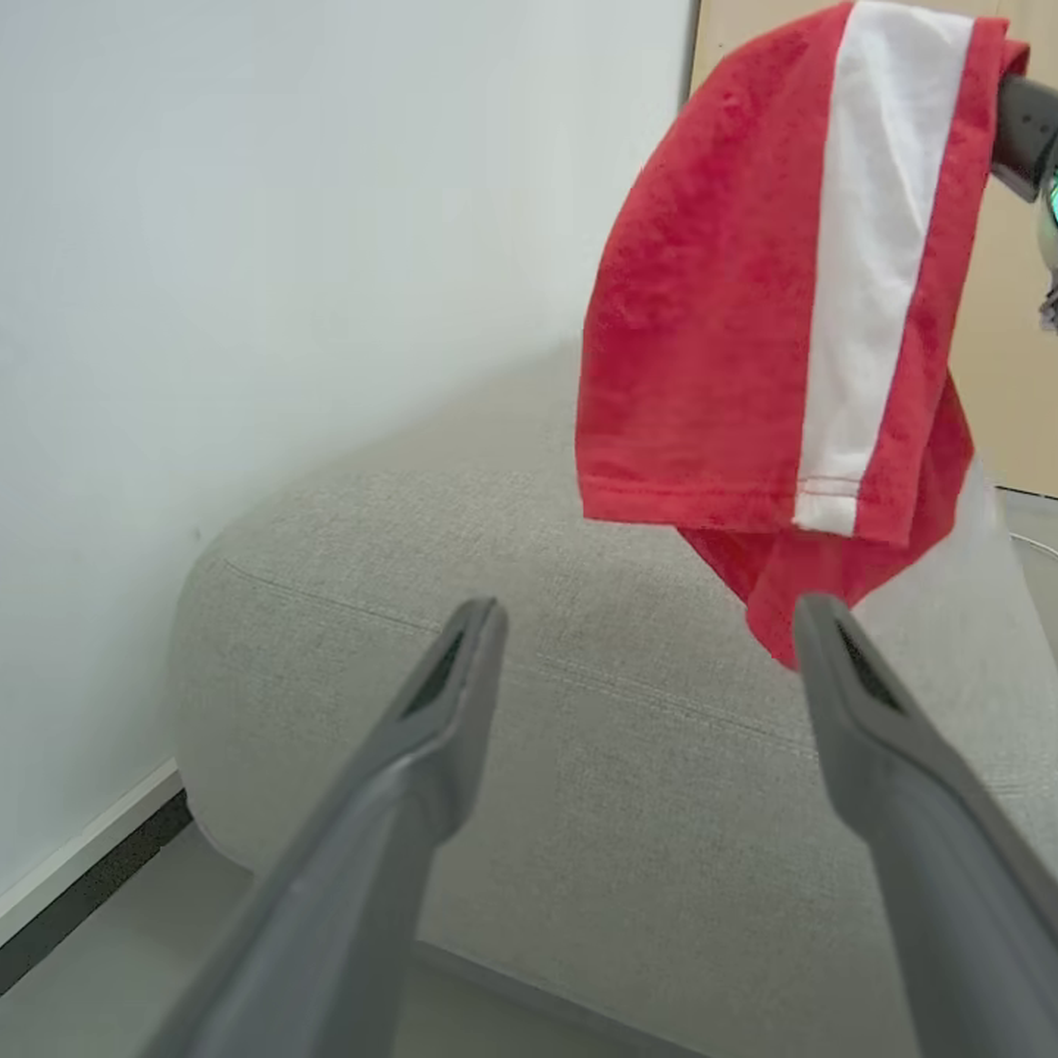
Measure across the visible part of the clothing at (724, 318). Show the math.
Physical size ≈ 12.1 cm
Endpoints: (593, 301), (948, 348)
Size in pixels = sqrt((948 - 593)^2 + (348 - 301)^2) = 358 px
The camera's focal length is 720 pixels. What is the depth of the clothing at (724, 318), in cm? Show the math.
Depth = focal length * physical size / size in pixels = 720 * 12.1 / 358 = 24.3 cm
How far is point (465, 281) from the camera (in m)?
0.861
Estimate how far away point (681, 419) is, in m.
0.257
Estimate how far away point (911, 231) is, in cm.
21.0
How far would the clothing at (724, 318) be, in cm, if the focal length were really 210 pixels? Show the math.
Depth = focal length * physical size / size in pixels = 210 * 12.1 / 358 = 7.1 cm
